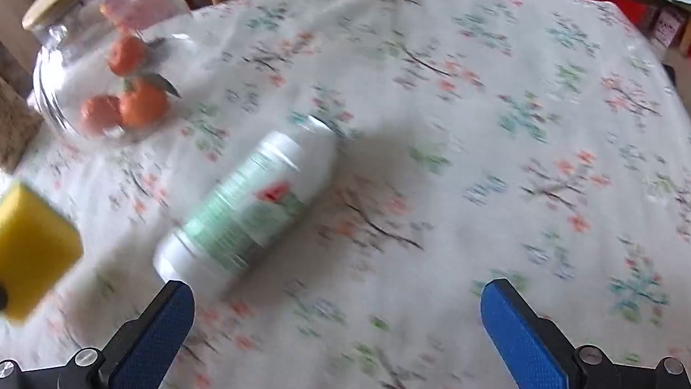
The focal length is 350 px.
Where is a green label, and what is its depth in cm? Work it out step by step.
Location: (250, 208)
Edge pixels: (206, 254), (289, 168)
Apparent size = sqrt((289 - 206)**2 + (254 - 168)**2) = 120 px
Real size ~ 5.5 cm
Depth = focal length * real size / apparent size = 350 * 5.5 / 120 = 16.0 cm
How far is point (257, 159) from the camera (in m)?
0.164
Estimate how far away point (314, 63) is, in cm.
23.5
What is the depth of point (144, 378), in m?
0.070
